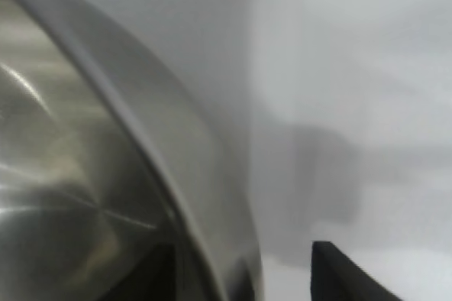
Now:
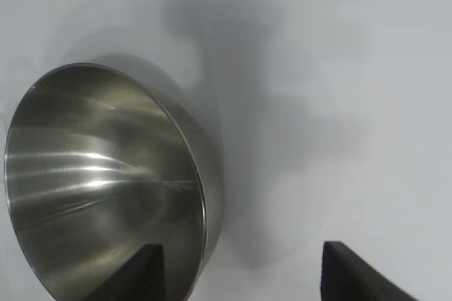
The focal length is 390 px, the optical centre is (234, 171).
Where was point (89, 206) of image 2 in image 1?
out of view
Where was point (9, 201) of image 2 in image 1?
out of view
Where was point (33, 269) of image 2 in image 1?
out of view
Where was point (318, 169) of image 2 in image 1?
out of view
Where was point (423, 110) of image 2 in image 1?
out of view
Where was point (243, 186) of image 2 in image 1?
hidden
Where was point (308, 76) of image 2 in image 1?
out of view
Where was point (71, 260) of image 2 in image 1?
out of view
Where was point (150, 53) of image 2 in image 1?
out of view
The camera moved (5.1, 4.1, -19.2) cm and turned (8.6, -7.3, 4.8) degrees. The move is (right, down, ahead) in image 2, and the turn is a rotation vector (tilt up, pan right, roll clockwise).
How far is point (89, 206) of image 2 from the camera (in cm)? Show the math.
Same point in image 1: out of view, so can't triangulate
Estimated depth ≈ 37.3 cm
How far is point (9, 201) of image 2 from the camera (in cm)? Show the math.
Same point in image 1: out of view, so can't triangulate
Estimated depth ≈ 33.4 cm
